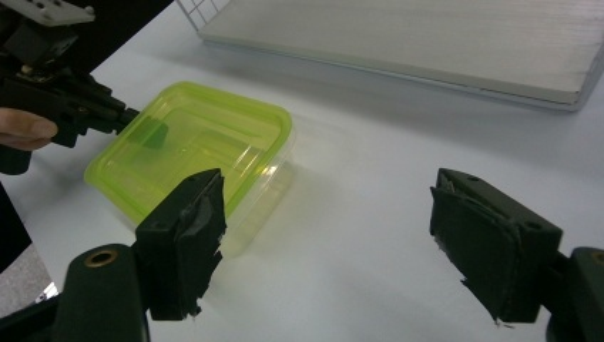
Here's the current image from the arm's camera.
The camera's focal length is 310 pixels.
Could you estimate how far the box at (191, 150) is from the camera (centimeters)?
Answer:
26.4 cm
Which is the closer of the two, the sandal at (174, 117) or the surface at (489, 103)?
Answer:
not in this picture
